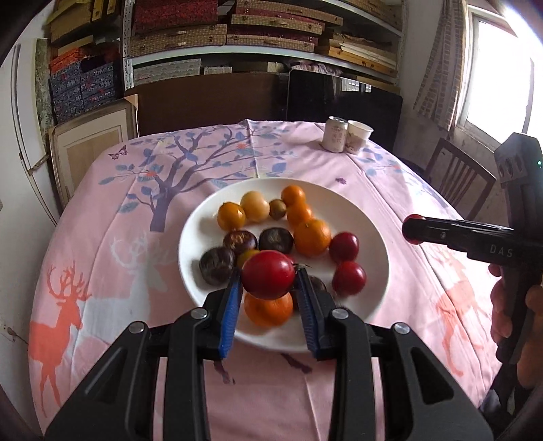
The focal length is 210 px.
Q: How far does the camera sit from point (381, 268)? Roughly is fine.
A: about 22 cm
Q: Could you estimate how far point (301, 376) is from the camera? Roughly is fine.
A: about 16 cm
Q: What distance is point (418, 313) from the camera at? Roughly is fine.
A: about 20 cm
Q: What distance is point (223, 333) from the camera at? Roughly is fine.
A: about 7 cm
